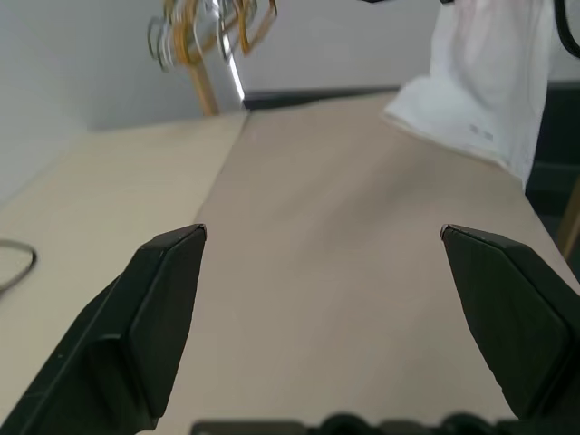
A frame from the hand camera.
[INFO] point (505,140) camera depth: 0.489 m
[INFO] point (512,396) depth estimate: 0.074 m
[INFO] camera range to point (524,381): 0.069 m
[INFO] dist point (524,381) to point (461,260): 0.033 m
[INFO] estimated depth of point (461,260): 0.095 m
